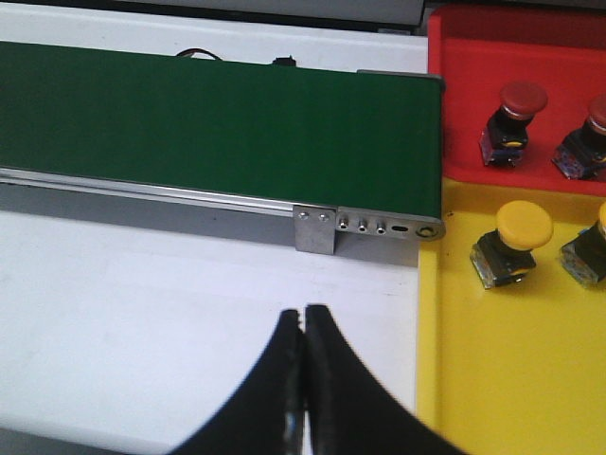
[request] how far is the spot at (203, 61) from the spot at (380, 205) in real life
A rough figure will do. Write numbers in words.
[reply] twenty-two centimetres
[request] how far is the spot at (477, 169) from the spot at (282, 398) in real life
A rough figure will do. Write numbers in words.
[reply] forty-one centimetres
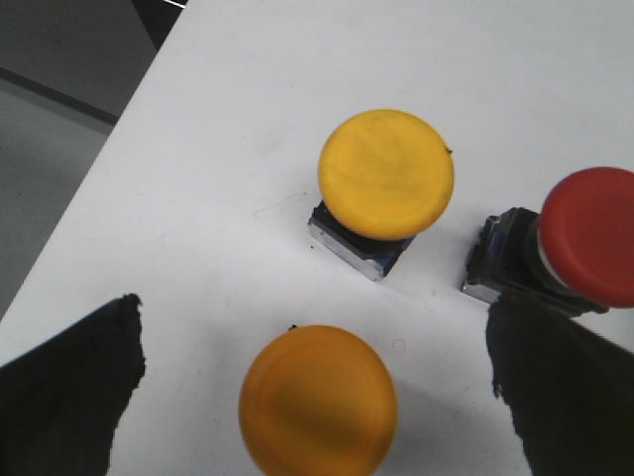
[request] how far is the spot at (203, 453) from the spot at (152, 148) in real life
A rough figure will do. Write numbers in words.
[reply] thirteen centimetres
[request] how far is the spot at (117, 373) from the spot at (320, 43) in real life
A rough figure will do. Write numbers in words.
[reply] eighteen centimetres
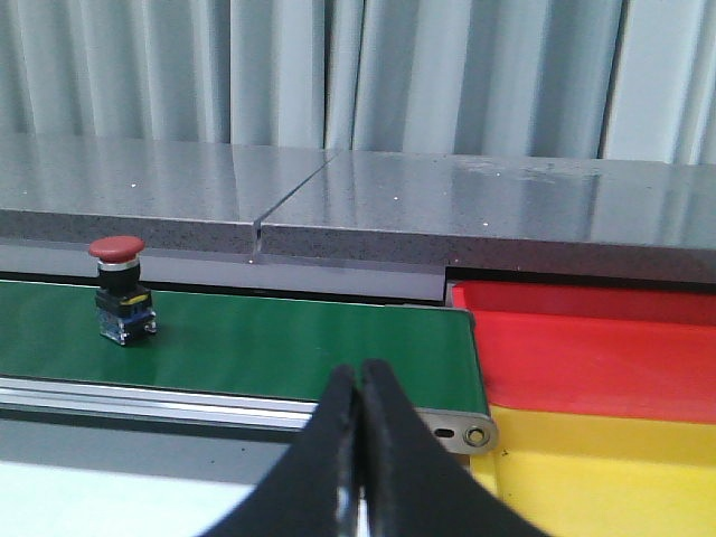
[request] how far is the spot at (359, 119) from the spot at (581, 461) in real life
A rough figure will do. Write numbers in words.
[reply] ninety-four centimetres
[request] how far is the spot at (220, 266) from the spot at (150, 25) in real life
A rough figure will do. Write numbers in words.
[reply] eighty centimetres
